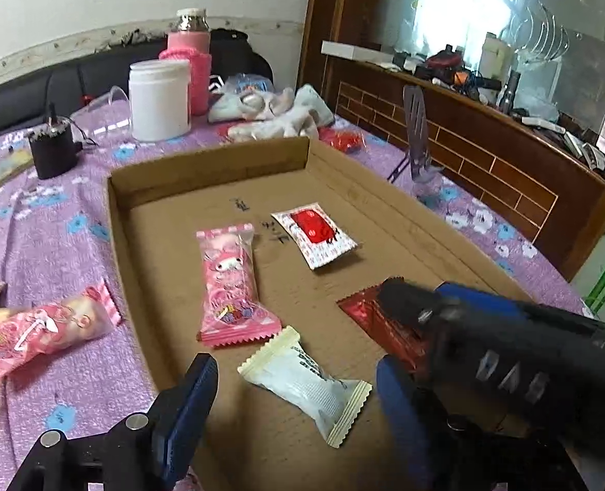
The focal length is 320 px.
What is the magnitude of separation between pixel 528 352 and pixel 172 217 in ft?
0.808

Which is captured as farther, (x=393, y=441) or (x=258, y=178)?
(x=258, y=178)

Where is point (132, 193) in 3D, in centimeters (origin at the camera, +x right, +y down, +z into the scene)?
(-14.4, -4.8, 24.1)

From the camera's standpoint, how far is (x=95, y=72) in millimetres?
989

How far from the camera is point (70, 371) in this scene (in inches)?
5.00

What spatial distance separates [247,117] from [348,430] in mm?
416

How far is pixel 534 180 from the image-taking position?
65.0 centimetres

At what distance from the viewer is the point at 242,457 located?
113 millimetres

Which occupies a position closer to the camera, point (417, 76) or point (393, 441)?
point (393, 441)

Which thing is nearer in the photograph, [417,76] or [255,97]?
[255,97]

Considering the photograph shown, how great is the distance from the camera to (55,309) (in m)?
0.135

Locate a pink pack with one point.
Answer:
(232, 286)

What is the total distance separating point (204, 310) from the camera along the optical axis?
0.158 m

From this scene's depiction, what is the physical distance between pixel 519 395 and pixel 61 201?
13.82 inches

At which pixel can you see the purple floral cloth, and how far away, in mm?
(44, 240), 197 mm

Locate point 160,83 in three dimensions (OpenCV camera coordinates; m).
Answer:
(-0.172, -0.205, 0.327)

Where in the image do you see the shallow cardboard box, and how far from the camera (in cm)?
(199, 173), 27.1 cm

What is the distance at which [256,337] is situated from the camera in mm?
153

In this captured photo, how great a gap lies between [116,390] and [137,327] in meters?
0.041

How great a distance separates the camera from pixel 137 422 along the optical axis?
0.229 ft

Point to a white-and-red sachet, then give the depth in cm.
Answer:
(315, 235), 21.8 cm

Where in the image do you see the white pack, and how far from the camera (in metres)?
[309, 392], 0.125 metres
